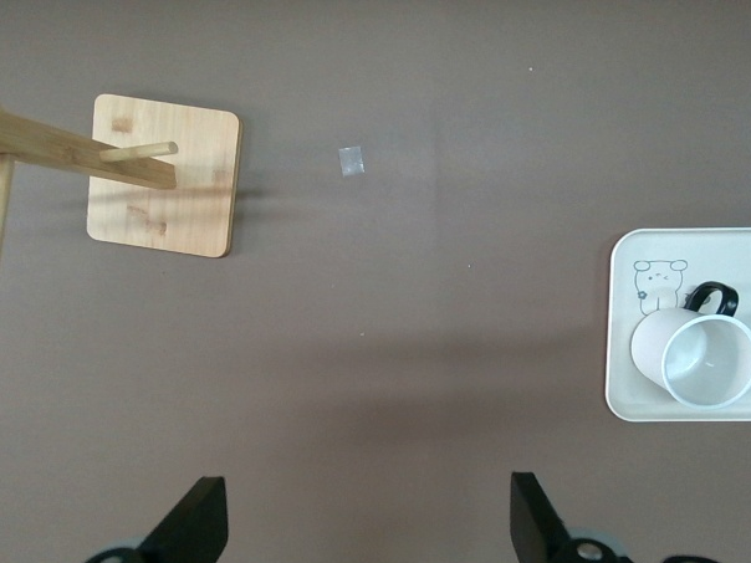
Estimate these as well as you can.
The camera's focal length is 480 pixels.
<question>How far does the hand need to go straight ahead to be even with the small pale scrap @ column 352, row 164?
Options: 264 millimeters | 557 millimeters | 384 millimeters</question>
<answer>384 millimeters</answer>
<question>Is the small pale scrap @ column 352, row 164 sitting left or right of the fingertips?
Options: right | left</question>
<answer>left</answer>
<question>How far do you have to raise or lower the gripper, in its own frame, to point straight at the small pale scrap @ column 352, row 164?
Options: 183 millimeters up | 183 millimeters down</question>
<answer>183 millimeters up</answer>
